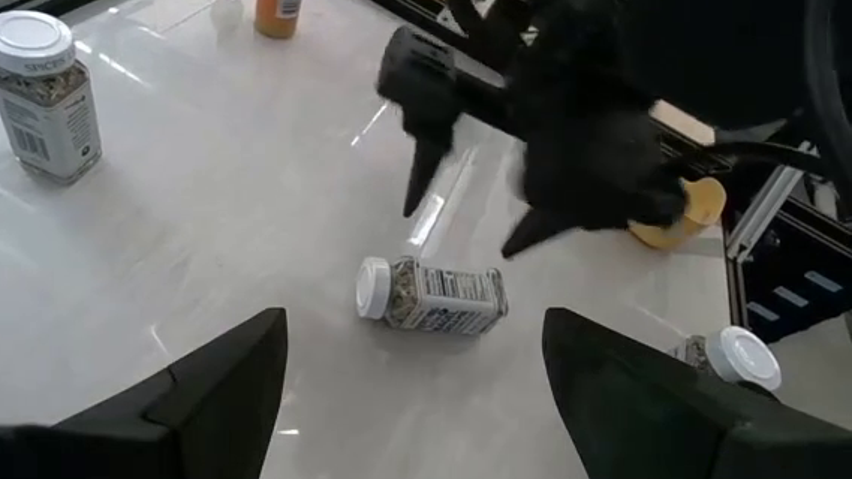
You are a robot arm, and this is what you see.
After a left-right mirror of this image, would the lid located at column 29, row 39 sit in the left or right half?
right

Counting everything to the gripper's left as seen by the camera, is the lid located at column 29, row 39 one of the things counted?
yes

